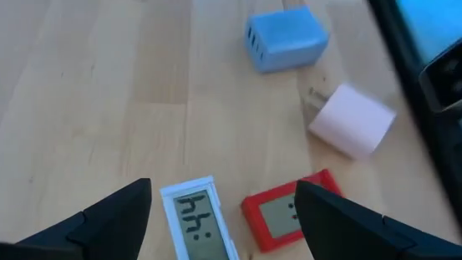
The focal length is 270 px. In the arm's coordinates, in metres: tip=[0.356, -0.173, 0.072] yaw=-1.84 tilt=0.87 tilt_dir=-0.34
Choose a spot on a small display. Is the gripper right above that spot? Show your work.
Small display: at (201, 233)
Where the gripper would land: (204, 231)
Offset right in the image ≈ -0.002 m
Offset up in the image ≈ -0.001 m
Image right, in the arm's axes = (cos(yaw), sin(yaw)) = (cos(-1.84), sin(-1.84)) = (-0.266, -0.964)
Image up, in the arm's axes = (-sin(yaw), cos(yaw)) = (0.964, -0.266)
Move = offset right × image right + offset up × image up = -0.002 × (-0.266, -0.964) + (-0.001) × (0.964, -0.266) = (0.000, 0.002) m
Target = tip + move = (0.356, -0.173) + (0.000, 0.002) = (0.356, -0.171) m
Distance to move = √(0.000² + 0.002²) = 0.002 m
Lined up (within 0.02 m)? 0.002 < 0.02, so yes
